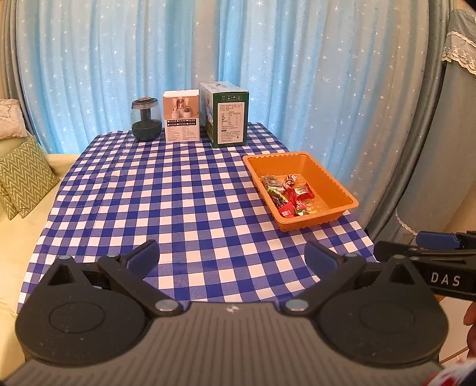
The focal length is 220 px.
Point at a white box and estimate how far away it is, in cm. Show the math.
Pixel: (181, 103)
Endpoints: (163, 116), (199, 115)
Span in pixels = sqrt((199 - 163)^2 + (116 - 115)^2) = 36 px
Actual span: about 13.2 cm
Distance = focal length * actual span / span in pixels = 220 * 13.2 / 36 = 80.7 cm
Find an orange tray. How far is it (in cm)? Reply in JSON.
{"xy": [334, 200], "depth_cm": 52.1}
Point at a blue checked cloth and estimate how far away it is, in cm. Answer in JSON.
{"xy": [189, 196], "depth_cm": 56.2}
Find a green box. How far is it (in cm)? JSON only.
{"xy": [223, 102], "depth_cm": 69.5}
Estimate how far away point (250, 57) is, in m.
0.863
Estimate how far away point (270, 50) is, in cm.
83.6
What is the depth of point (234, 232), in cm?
46.8
